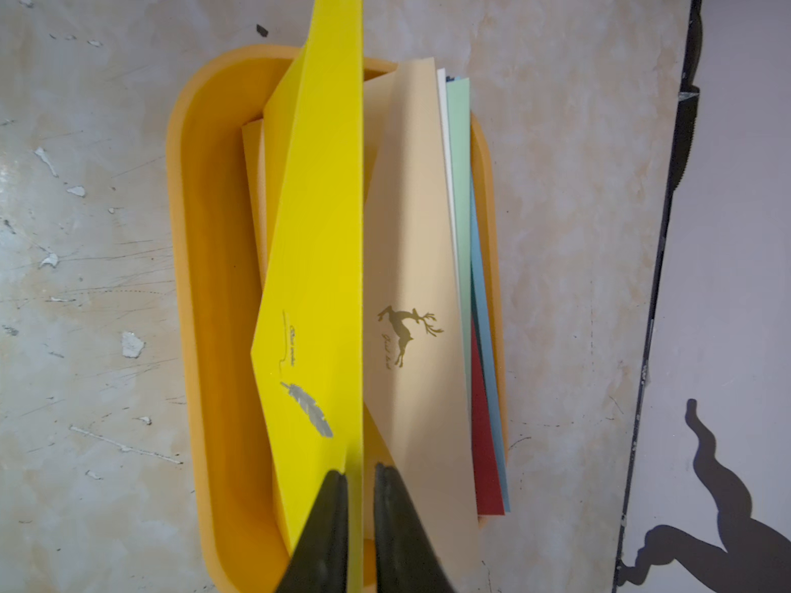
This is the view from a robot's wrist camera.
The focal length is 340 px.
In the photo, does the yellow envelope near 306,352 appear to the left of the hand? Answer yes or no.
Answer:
yes
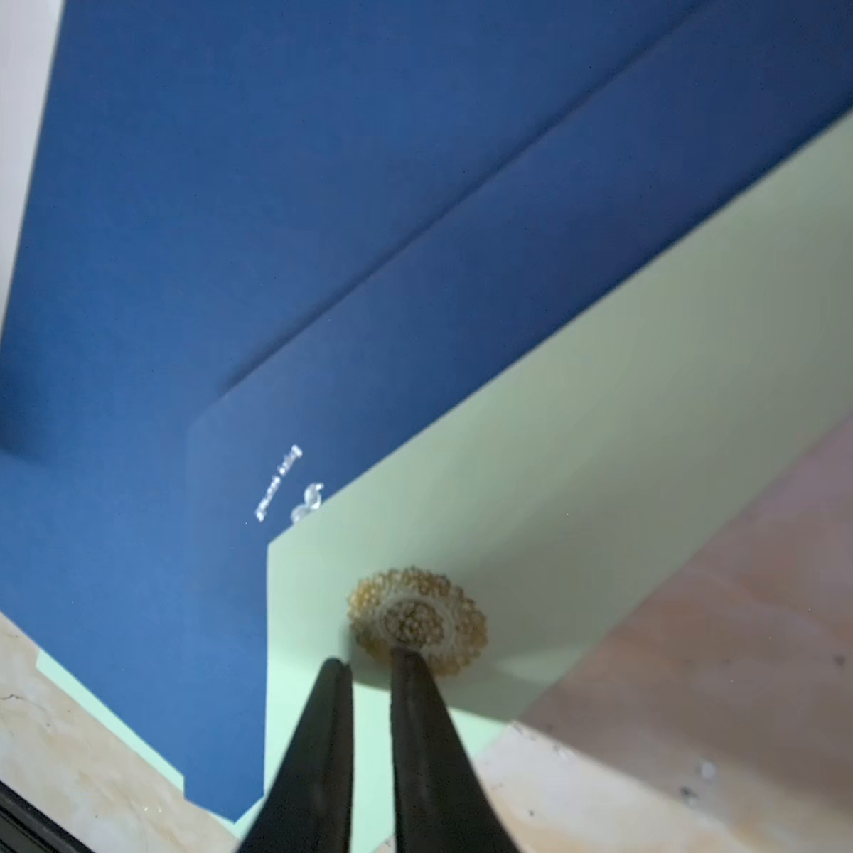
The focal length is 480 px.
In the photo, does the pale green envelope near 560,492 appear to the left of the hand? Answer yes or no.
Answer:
no
